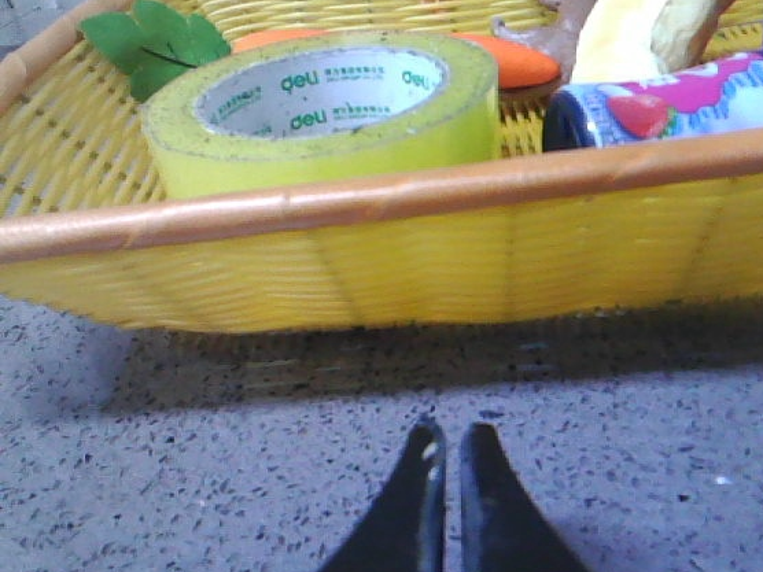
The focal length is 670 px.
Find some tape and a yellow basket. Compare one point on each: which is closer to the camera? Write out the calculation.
Tape: pixel (323, 106), depth ≈ 25.6 cm
Yellow basket: pixel (453, 250), depth ≈ 15.1 cm
Comparison: 15.1 < 25.6
Answer: yellow basket
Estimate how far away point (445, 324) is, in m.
0.191
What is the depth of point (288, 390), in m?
0.189
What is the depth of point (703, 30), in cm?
26.6
